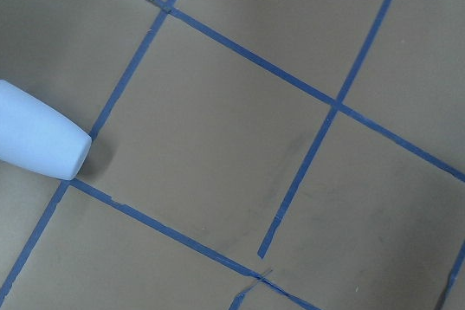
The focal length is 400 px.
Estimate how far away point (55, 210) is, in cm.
46.2
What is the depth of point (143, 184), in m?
0.475
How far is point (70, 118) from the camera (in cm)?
47.0
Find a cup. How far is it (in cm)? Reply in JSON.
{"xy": [13, 127], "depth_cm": 39.2}
